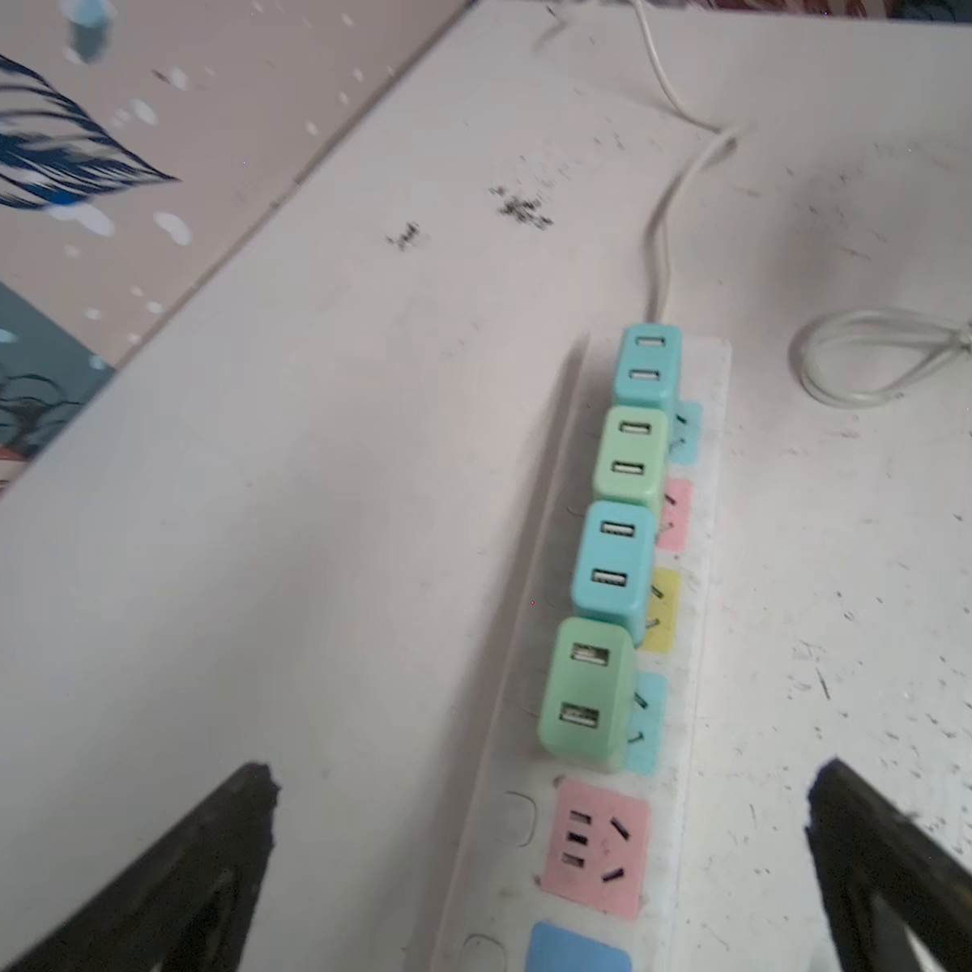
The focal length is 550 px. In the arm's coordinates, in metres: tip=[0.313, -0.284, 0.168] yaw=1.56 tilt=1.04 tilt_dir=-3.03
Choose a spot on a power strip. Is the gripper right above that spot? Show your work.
Power strip: at (544, 804)
Going straight down, the gripper lands at: (601, 816)
Error right in the picture ≈ -0.021 m
Error up in the picture ≈ 0.004 m
Picture right, in the arm's axes = (cos(yaw), sin(yaw)) = (cos(1.56), sin(1.56)) = (0.011, 1.000)
Picture up, in the arm's axes = (-sin(yaw), cos(yaw)) = (-1.000, 0.011)
Move = error right × picture right + error up × picture up = -0.021 × (0.011, 1.000) + 0.004 × (-1.000, 0.011) = (-0.004, -0.021) m
New position = tip + move = (0.313, -0.284) + (-0.004, -0.021) = (0.309, -0.305) m
Distance to move = √((-0.004)² + (-0.021)²) = 0.021 m
Lined up (within 0.02 m)? 0.021 ≥ 0.02, so no
